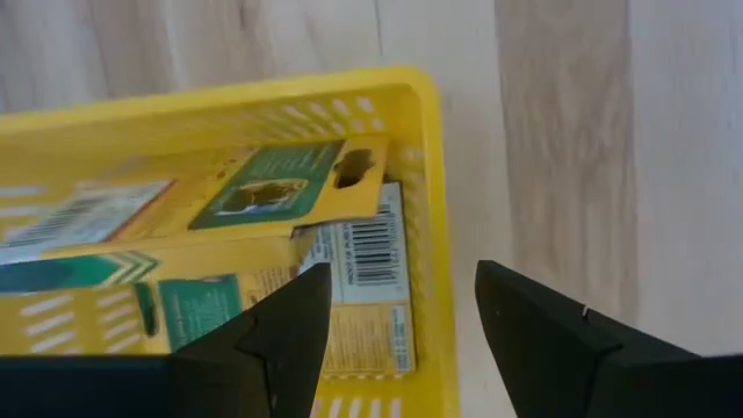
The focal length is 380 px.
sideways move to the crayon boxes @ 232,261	4.4 centimeters left.
